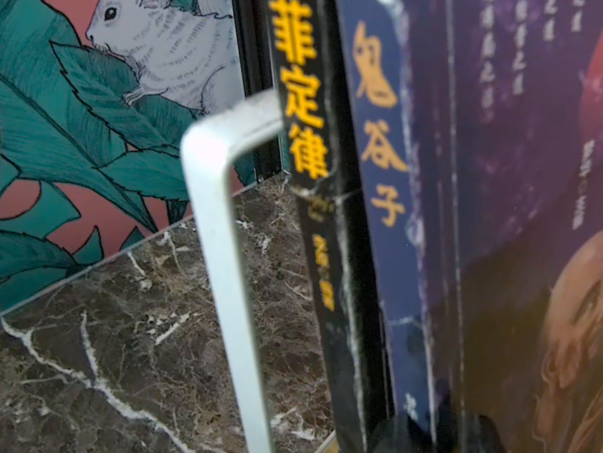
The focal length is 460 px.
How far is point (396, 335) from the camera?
0.270ft

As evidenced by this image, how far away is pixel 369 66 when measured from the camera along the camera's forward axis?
5.9 centimetres

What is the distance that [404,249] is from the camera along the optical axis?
0.07m

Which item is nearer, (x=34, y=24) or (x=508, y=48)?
(x=508, y=48)

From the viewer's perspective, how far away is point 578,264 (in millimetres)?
103

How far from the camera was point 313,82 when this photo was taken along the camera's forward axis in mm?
71

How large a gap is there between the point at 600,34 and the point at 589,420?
0.14 m

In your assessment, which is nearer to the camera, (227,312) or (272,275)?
(227,312)

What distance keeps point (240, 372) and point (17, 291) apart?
0.58 metres

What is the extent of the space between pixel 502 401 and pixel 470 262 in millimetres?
45

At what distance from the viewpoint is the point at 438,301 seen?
0.247 feet

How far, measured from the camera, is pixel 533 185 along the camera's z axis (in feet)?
0.26

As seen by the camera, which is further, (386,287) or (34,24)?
(34,24)

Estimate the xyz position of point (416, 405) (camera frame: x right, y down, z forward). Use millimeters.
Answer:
(23, 32, 88)

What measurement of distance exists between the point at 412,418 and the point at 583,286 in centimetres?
5.9

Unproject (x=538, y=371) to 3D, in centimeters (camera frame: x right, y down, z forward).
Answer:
(6.1, 3.6, 11.0)

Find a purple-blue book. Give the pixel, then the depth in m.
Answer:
(597, 76), 0.076 m

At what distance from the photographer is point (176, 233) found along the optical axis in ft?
2.07
